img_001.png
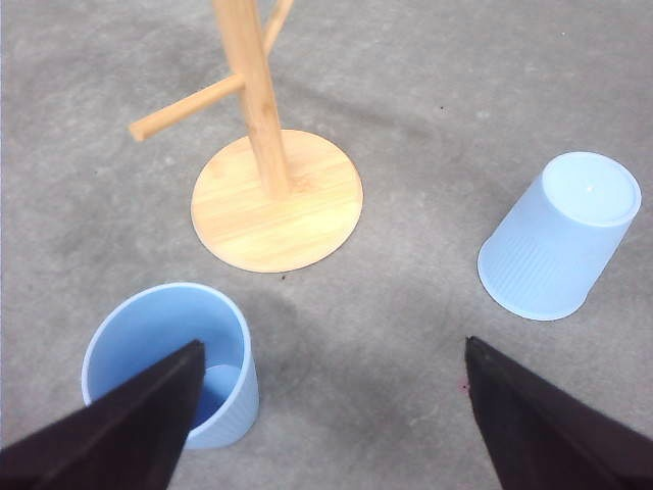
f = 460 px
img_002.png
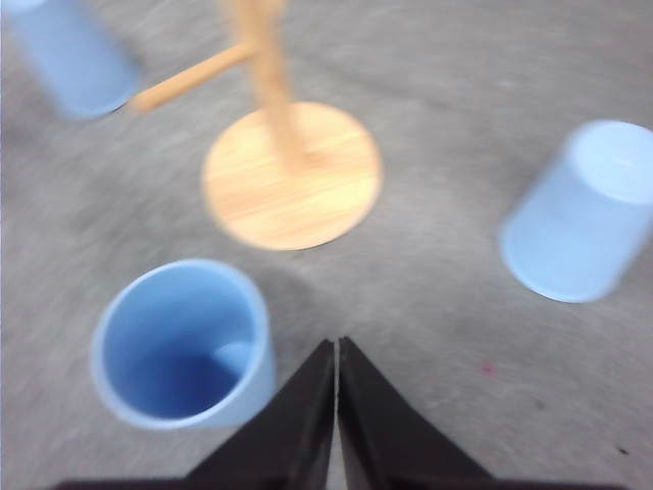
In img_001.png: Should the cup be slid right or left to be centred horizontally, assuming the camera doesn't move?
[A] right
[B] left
B
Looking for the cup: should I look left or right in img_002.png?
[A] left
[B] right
A
